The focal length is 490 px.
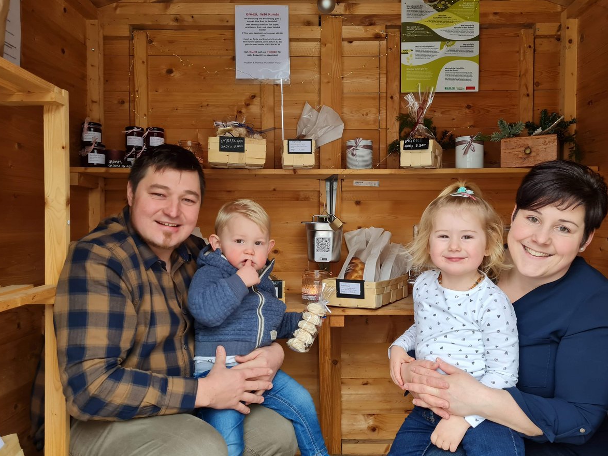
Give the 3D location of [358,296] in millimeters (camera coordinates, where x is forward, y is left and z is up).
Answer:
(2162, -243, -305)

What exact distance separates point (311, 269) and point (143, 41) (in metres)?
1.47

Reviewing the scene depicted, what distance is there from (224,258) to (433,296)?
27.8 inches

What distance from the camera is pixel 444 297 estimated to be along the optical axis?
1.53 metres

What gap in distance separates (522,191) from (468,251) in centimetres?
27

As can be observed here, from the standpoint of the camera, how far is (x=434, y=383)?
4.59 feet

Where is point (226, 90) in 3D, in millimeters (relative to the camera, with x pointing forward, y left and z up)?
(2559, 410, 724)

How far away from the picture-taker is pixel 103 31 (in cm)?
251

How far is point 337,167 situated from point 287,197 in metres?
0.31

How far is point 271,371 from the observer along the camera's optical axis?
1.66 m

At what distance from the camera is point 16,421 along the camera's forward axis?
72.2 inches

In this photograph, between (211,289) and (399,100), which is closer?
(211,289)

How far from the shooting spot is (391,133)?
2558mm

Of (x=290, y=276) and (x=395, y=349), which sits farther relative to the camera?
(x=290, y=276)

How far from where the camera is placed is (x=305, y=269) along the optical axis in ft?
8.54

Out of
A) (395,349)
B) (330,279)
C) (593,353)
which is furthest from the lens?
(330,279)

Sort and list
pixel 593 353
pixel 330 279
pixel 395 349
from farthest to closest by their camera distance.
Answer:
1. pixel 330 279
2. pixel 395 349
3. pixel 593 353

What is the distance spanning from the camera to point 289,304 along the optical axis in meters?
2.26

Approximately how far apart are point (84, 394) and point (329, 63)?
1918 millimetres

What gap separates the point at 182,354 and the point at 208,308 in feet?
0.59

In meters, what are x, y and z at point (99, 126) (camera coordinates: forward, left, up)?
(2.34, 0.98, 0.49)

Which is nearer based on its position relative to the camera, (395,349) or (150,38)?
(395,349)

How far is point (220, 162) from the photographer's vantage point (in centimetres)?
218
